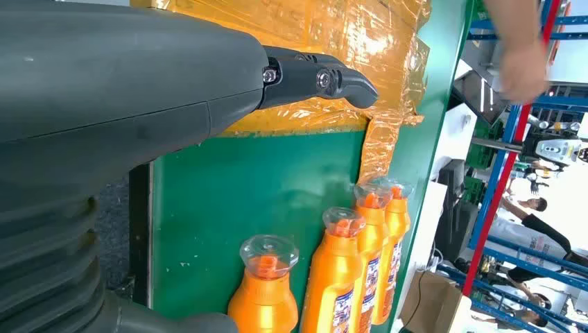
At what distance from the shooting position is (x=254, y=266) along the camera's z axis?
294 mm

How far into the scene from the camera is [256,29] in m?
0.26

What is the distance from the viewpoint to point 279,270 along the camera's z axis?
29.6 cm

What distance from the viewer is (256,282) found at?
298 mm
